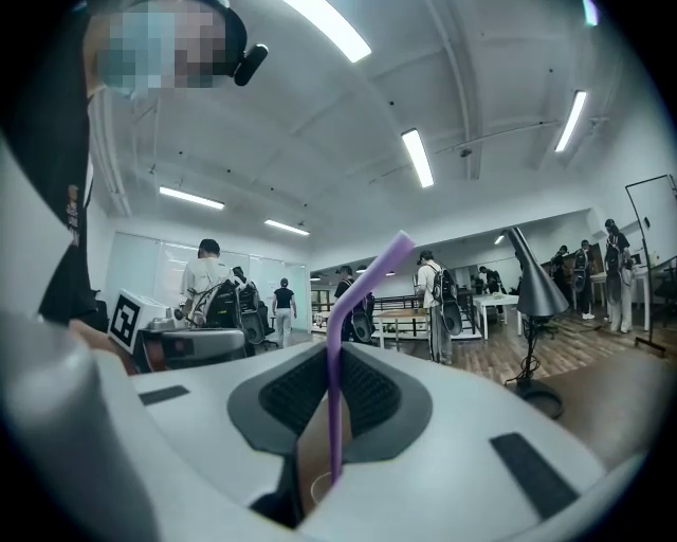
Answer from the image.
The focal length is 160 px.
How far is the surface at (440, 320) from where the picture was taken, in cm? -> 190cm.
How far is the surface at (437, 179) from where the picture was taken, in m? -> 3.08m.
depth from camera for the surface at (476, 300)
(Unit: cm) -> 272cm.
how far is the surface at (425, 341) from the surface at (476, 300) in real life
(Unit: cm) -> 140cm.
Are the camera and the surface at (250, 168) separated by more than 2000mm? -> Yes.
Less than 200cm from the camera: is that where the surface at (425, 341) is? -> No.
